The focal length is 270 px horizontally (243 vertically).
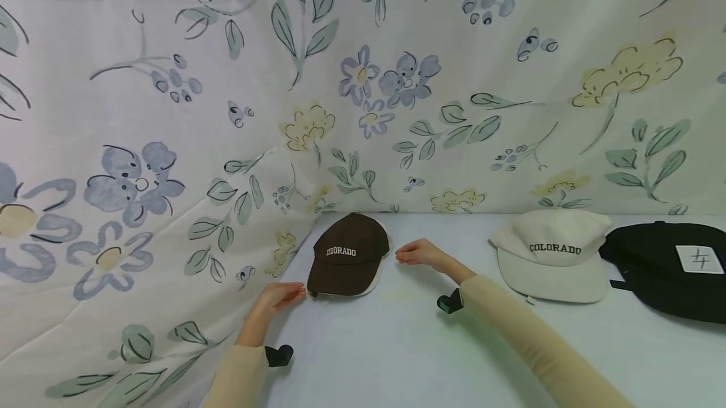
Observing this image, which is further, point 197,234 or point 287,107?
point 287,107

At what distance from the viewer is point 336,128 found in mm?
613

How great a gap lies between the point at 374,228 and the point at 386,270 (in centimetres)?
11.3

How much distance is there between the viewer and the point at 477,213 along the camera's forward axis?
0.719 meters

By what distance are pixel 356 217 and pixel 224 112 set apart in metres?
0.367

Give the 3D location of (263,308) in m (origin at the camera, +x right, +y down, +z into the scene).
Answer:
(-0.173, 0.201, 0.460)

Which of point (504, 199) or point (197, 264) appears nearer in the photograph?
point (197, 264)

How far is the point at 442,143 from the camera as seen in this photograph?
573mm

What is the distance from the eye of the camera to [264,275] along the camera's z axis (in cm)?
60.7

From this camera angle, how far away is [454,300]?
456mm

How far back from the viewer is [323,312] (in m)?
0.559

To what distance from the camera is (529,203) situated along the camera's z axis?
0.651 metres

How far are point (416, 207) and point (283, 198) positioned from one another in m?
0.364

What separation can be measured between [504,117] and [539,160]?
5.39 inches

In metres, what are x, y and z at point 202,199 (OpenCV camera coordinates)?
(-0.254, -0.007, 0.416)

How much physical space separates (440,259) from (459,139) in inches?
11.15

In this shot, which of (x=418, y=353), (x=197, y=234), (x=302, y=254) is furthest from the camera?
(x=302, y=254)

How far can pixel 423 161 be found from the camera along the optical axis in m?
0.617

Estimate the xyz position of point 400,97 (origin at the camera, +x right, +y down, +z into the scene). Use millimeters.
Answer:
(74, -235, 526)

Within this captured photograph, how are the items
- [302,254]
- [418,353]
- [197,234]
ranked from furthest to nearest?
[302,254] > [418,353] > [197,234]

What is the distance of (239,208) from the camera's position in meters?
0.487

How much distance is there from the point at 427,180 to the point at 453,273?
28.3cm

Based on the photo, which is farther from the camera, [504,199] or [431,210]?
[431,210]
